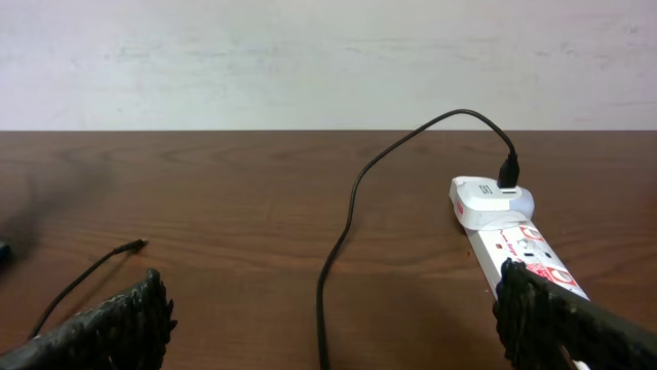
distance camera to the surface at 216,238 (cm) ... 37.4
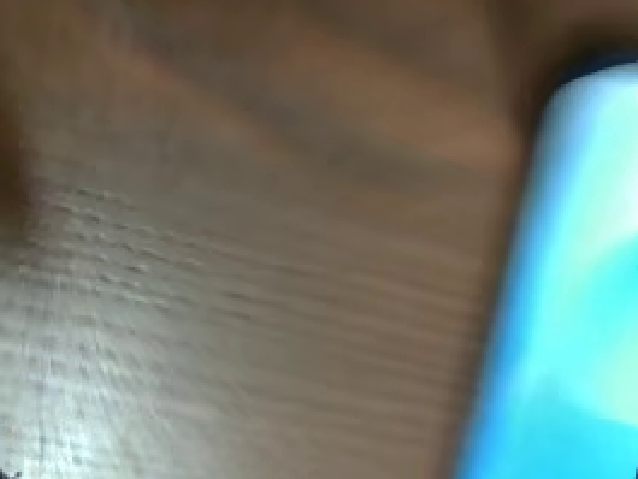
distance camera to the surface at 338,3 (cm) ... 12.5
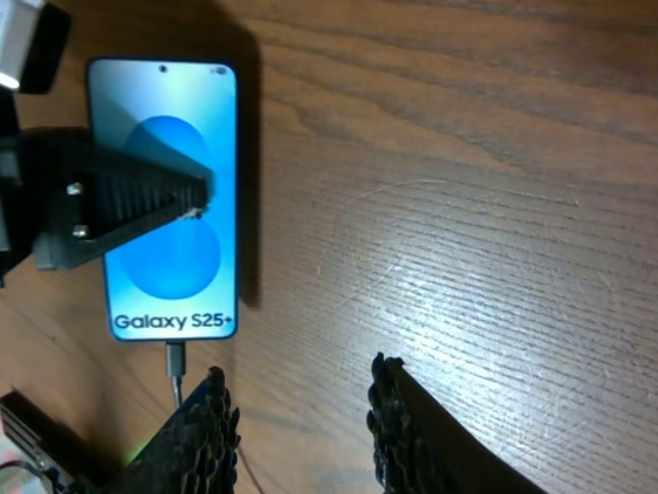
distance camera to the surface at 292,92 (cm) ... 22.5
